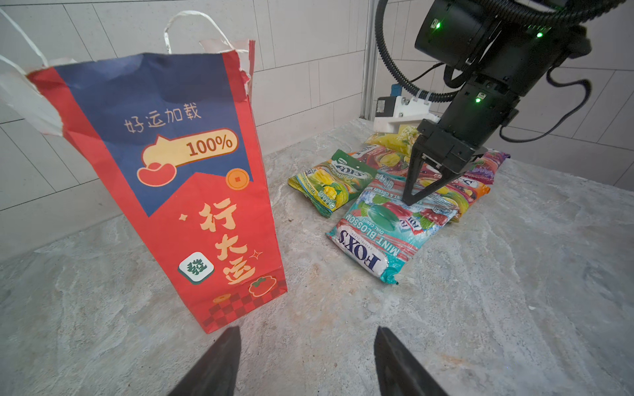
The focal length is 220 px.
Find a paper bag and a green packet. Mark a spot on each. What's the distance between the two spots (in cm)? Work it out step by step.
Paper bag: at (192, 205), depth ≈ 18.5 cm
Green packet: at (329, 185), depth ≈ 45.9 cm
Difference across the image ≈ 14.9 cm
Depth difference = 45.9 - 18.5 = 27.4 cm
Distance = √(difference across the image² + depth difference²) = √(14.9² + 27.4²) = 31.2 cm
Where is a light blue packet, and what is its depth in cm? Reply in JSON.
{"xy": [384, 236], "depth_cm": 32.8}
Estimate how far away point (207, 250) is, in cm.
21.2
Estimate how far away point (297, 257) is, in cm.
34.6
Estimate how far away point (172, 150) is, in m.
0.160
